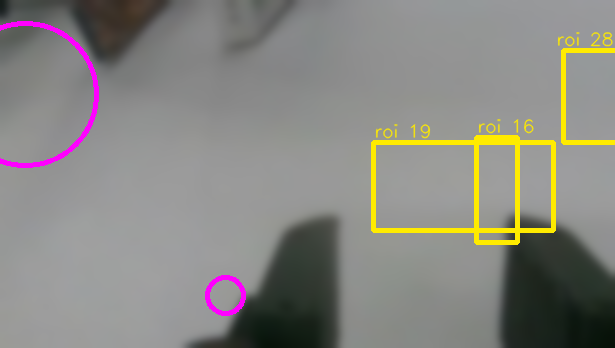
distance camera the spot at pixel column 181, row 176 Approximately 8.4 inches.
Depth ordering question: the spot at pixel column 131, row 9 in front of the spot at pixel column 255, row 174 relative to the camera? No.
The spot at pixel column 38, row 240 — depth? Approximately 8.3 inches.
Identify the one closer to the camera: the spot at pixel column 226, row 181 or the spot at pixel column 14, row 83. The spot at pixel column 226, row 181.
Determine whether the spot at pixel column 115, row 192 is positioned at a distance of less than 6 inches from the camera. No.
